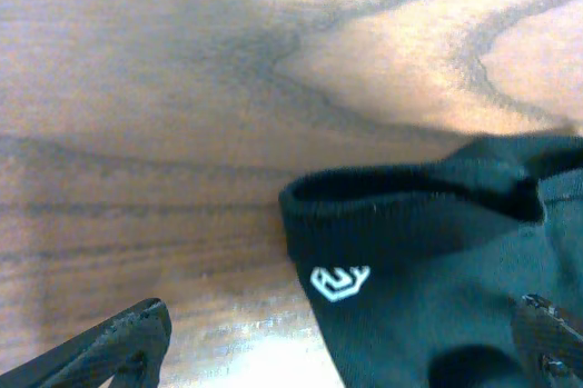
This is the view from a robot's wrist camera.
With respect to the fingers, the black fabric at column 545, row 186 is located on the right.
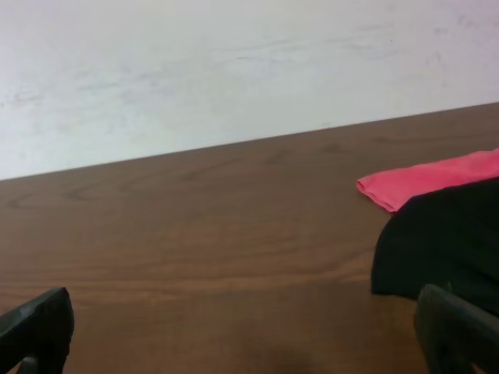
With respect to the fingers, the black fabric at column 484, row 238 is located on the right.
